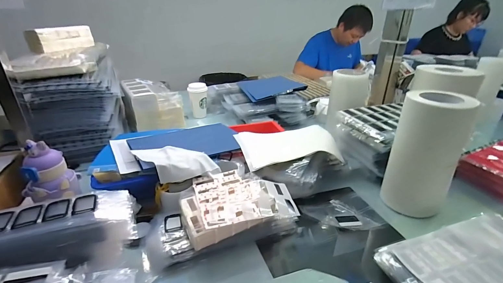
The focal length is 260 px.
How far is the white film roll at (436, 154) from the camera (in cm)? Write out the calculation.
Endpoints: (446, 91), (410, 217)
True size ≈ 30.1 cm
Size in pixels = sqrt((446 - 410)^2 + (217 - 91)^2) = 131 px
Depth = focal length * true size / size in pixels = 260 * 30.1 / 131 = 59.7 cm
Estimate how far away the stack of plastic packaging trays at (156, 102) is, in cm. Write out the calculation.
Endpoints: (123, 104), (182, 104)
True size ≈ 24.4 cm
Size in pixels = 182 - 123 = 59 px
Depth = focal length * true size / size in pixels = 260 * 24.4 / 59 = 107.5 cm
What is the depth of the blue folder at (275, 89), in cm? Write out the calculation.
Endpoints: (244, 93), (306, 84)
True size ≈ 28.9 cm
Size in pixels = sqrt((306 - 244)^2 + (93 - 84)^2) = 63 px
Depth = focal length * true size / size in pixels = 260 * 28.9 / 63 = 119.3 cm
